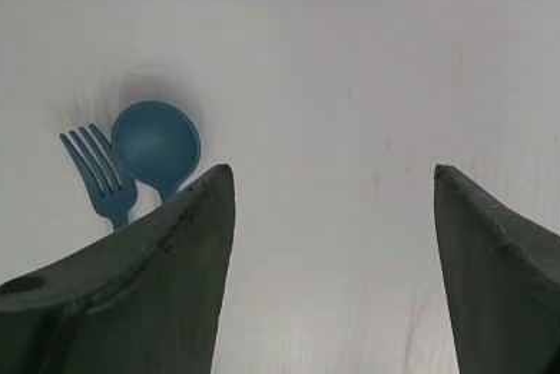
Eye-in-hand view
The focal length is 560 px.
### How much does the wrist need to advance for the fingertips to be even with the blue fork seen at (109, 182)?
6.7 cm.

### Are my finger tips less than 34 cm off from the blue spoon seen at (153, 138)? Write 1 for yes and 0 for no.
1

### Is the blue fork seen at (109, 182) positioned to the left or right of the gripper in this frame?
Left.

